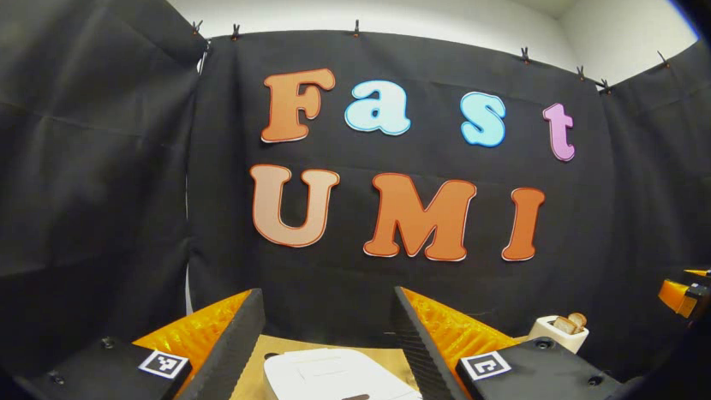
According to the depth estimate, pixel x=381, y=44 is 94.0 cm from the camera.
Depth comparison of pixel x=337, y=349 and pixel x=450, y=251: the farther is pixel x=450, y=251.
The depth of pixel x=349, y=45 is 94.6 cm.
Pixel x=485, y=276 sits 86.7 cm from the camera.
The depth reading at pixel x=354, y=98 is 92.7 cm.
